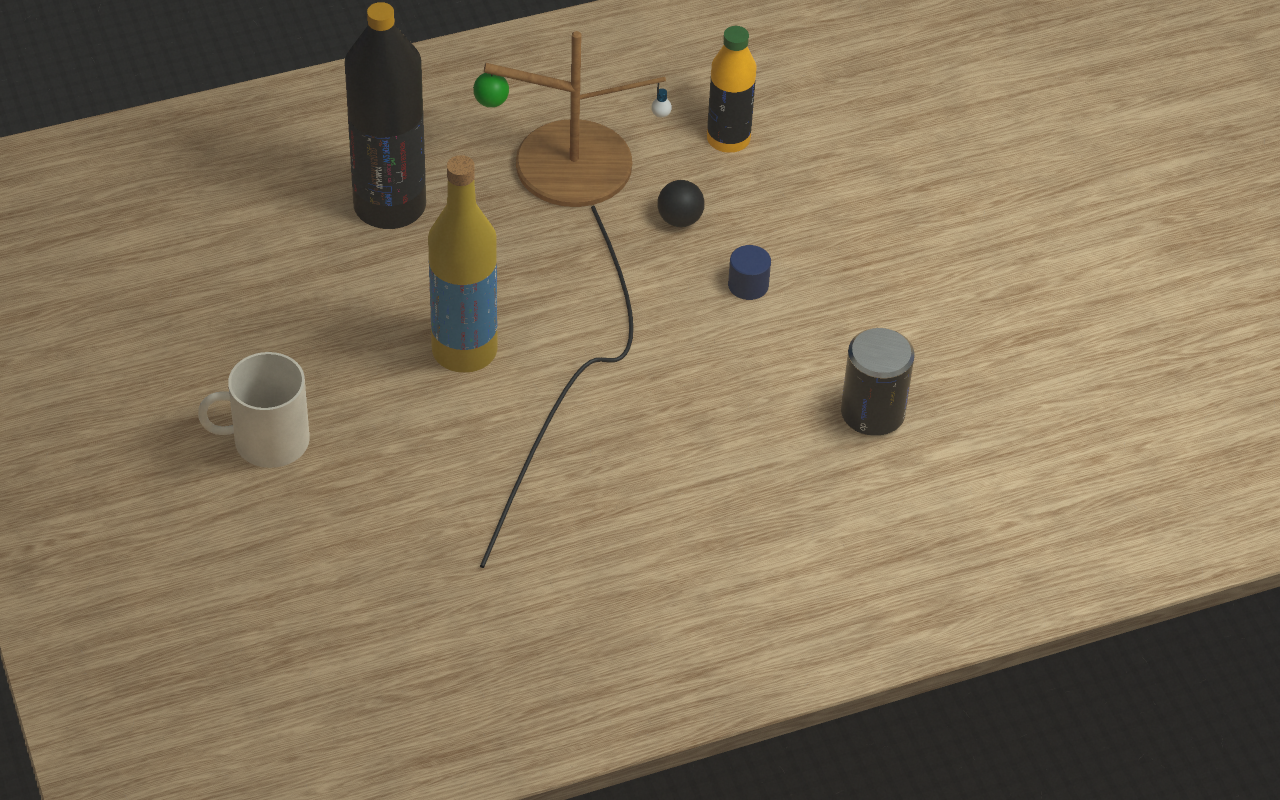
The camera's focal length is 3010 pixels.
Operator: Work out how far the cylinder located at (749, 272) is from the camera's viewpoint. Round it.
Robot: Approximately 3.5 m.
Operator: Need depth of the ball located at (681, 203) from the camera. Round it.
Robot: Close to 3.6 m.
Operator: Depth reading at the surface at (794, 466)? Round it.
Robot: Estimated at 3.4 m.
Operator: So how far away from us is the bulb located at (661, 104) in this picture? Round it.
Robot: 3.6 m from the camera.
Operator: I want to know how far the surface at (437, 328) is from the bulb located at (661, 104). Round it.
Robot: Somewhere around 0.4 m.
